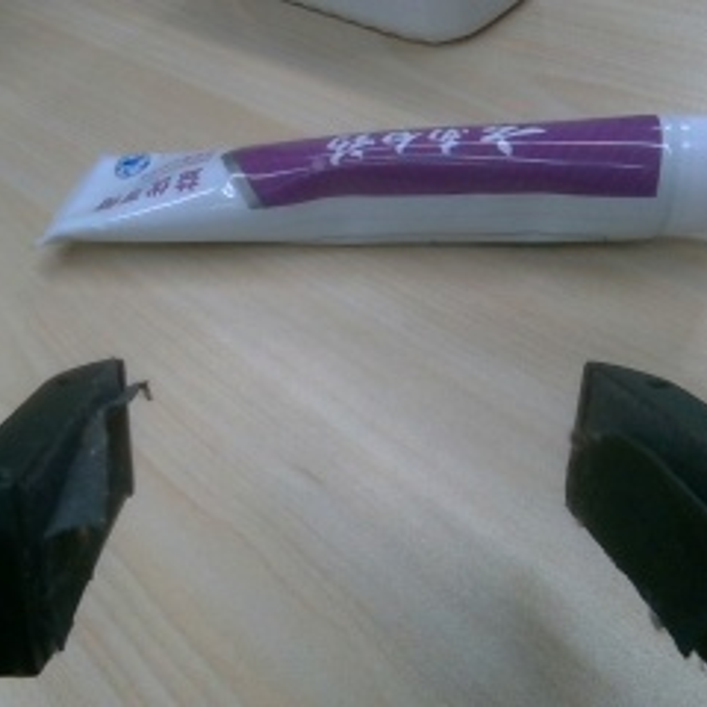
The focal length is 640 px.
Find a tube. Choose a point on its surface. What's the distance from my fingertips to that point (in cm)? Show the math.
Where the fingertips would meet: pixel (341, 390), depth ≈ 11.2 cm
Tube: pixel (628, 178), depth ≈ 15.1 cm
Forward = object depth - fingertip depth = 15.1 - 11.2 = 3.9 cm
Right of the fingertips ≈ 7.1 cm
Down from the fingertips ≈ -4.8 cm
Total distance = √(forward² + right² + down²) = √(3.9² + 7.1² + (-4.8)²) = 9.4 cm
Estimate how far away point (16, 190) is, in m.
0.242
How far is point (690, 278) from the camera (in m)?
0.165
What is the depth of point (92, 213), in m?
0.198
